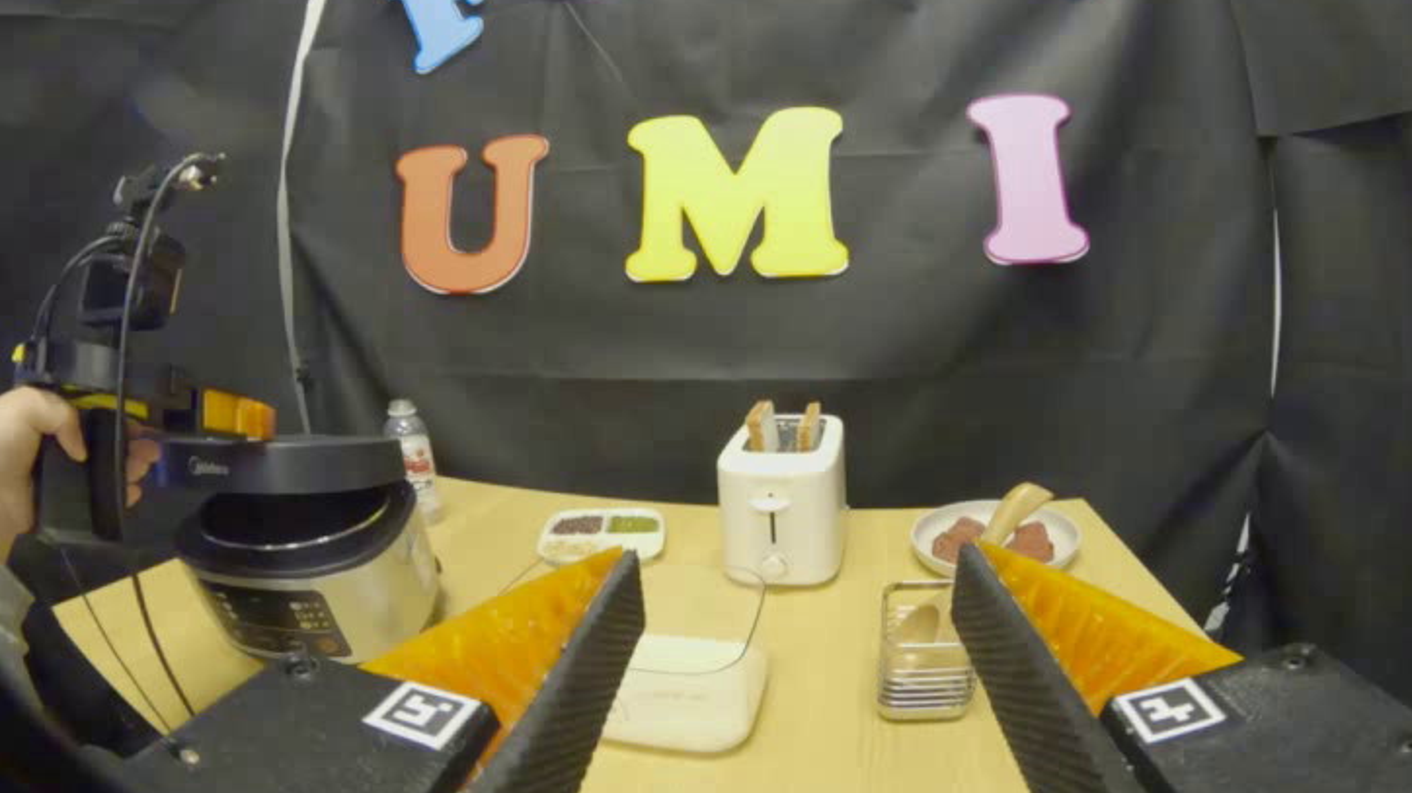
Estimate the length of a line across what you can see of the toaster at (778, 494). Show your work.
True size ≈ 13.3 cm
Edge pixels: (718, 494), (845, 494)
Apparent size = 845 - 718 = 127 px
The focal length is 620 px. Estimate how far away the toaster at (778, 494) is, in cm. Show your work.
Distance = focal length × true size / apparent size = 620 × 13.3 / 127 = 64.9 cm
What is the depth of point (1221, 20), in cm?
85.7
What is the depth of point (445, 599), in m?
0.55
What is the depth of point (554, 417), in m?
0.99
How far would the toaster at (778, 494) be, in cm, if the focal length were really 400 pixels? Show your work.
Distance = focal length × true size / apparent size = 400 × 13.3 / 127 = 41.9 cm
